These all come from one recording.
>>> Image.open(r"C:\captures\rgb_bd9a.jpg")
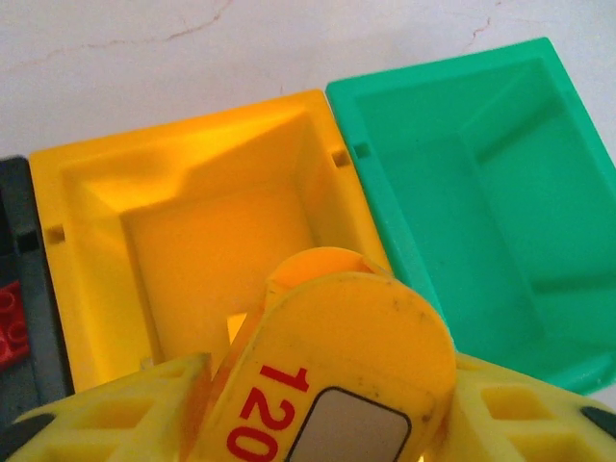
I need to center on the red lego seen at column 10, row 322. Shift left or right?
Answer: left
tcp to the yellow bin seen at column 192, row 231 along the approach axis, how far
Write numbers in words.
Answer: five inches
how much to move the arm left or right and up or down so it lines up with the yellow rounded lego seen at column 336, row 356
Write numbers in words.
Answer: zero inches right and one inch up
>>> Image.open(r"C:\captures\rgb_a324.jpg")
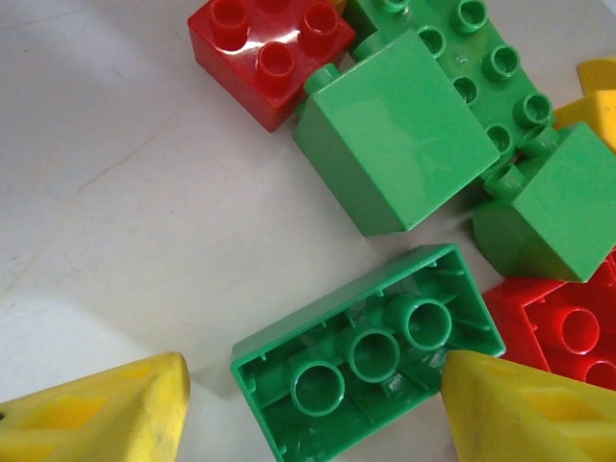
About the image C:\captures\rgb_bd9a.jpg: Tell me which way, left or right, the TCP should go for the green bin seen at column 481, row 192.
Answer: right
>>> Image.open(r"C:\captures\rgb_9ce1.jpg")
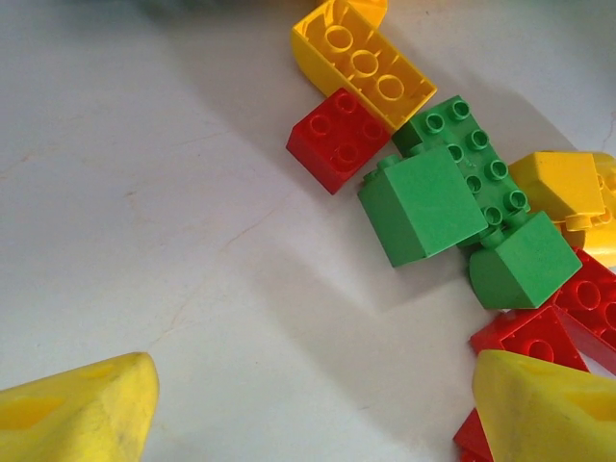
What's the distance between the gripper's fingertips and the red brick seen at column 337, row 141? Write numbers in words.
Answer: four inches
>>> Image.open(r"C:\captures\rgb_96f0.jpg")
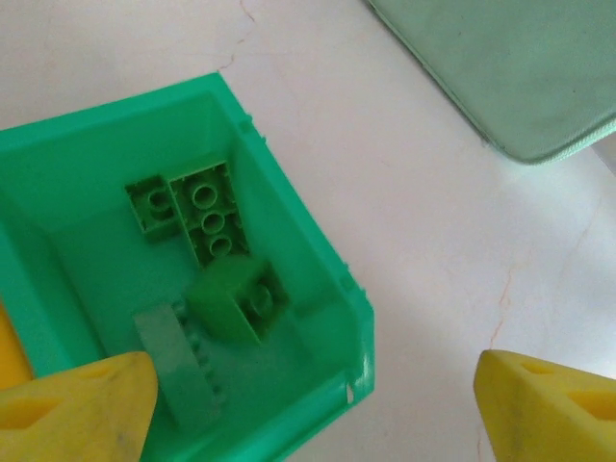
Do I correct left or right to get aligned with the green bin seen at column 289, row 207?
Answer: left
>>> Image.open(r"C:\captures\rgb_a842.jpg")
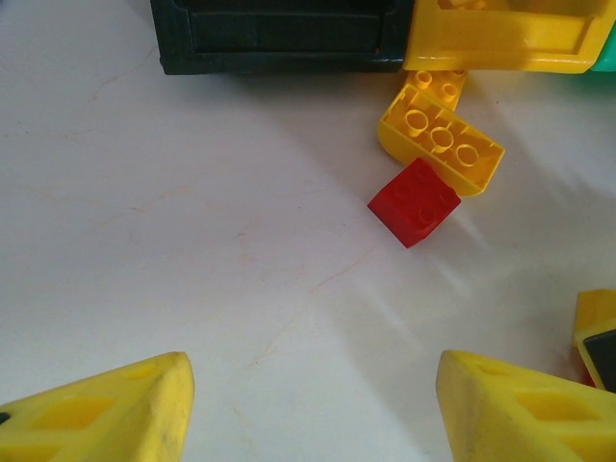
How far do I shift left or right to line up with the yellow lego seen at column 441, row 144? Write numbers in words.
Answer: three inches right
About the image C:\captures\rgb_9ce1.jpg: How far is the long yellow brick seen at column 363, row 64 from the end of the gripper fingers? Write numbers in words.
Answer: five inches
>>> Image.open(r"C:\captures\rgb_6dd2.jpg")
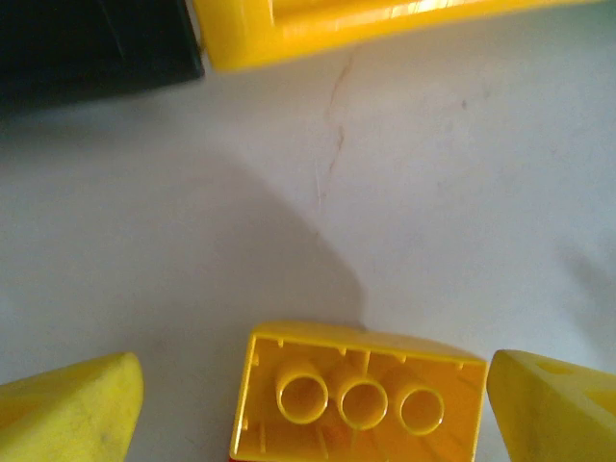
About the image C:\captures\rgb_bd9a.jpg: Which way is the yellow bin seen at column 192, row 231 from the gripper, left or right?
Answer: left
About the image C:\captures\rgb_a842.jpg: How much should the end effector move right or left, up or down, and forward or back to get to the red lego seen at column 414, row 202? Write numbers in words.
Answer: two inches right, zero inches up and four inches forward
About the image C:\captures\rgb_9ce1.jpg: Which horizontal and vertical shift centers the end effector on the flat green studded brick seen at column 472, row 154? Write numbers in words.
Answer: three inches right and one inch up
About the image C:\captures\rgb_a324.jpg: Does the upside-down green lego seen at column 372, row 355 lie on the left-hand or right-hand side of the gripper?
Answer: right
